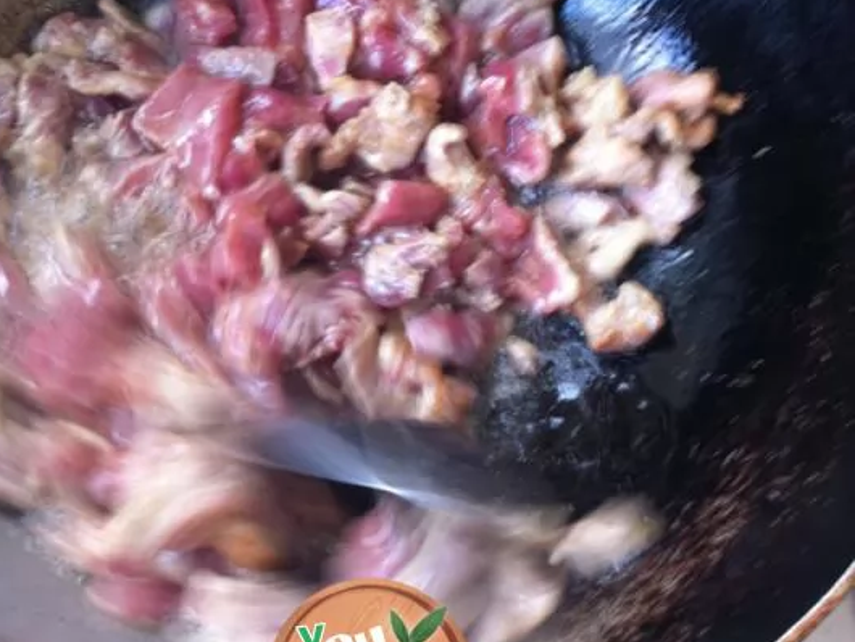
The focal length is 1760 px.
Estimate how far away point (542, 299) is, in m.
0.545
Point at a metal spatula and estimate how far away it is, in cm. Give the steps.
Location: (400, 462)
Edge pixels: (249, 433), (555, 497)
Size in pixels = sqrt((555 - 249)^2 + (497 - 433)^2) = 313 px
Physical size: about 9.2 cm
Depth = focal length * physical size / size in pixels = 1760 * 9.2 / 313 = 51.7 cm
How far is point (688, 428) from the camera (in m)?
0.531
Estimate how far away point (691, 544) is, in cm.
50.2
